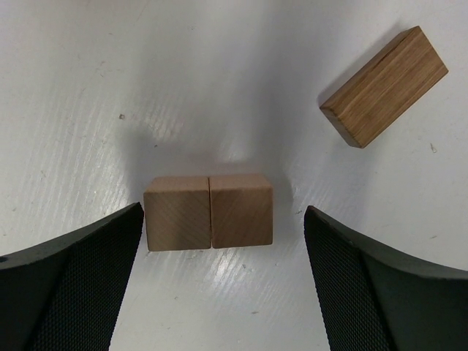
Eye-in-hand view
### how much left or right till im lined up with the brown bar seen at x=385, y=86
Roughly 83 mm right for the brown bar seen at x=385, y=86.

